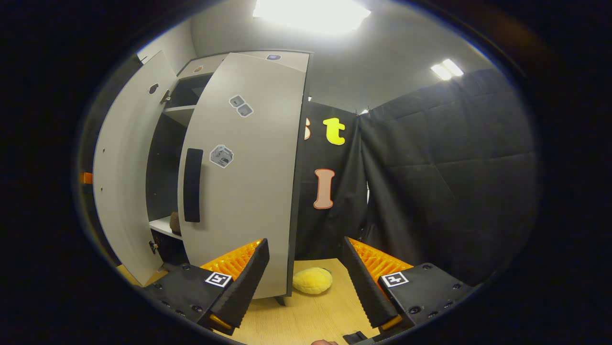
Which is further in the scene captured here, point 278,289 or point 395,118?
point 395,118

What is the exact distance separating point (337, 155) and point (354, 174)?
0.200m

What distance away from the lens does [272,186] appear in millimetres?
312

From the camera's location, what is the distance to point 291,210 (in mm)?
338

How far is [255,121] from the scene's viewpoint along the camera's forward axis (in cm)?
28.5

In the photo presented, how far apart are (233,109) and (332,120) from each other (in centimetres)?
102.0

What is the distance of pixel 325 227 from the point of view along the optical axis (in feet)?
3.415

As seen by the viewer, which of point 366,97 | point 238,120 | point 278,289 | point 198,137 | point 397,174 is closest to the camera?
point 198,137

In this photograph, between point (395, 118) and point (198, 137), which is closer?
point (198, 137)

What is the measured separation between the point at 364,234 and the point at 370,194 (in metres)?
0.339

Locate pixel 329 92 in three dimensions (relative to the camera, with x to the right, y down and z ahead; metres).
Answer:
(0.219, -0.924, 1.276)

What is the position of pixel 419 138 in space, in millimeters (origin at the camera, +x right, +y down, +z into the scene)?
(624, -238, 659)

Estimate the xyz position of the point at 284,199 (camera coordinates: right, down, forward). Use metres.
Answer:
(-0.048, 0.057, 0.328)

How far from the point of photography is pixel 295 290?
0.509 meters

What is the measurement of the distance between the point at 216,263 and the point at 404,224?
2.968 ft

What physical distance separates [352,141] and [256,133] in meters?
1.026

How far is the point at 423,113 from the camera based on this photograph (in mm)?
627

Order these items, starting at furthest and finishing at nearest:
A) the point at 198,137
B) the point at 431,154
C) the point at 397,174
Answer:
the point at 397,174 → the point at 431,154 → the point at 198,137

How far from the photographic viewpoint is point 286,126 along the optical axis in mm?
328

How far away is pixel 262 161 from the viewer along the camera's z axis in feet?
0.976

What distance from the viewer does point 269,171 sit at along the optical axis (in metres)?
0.308

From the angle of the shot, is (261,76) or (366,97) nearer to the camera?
(261,76)

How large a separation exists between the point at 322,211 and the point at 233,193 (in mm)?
830
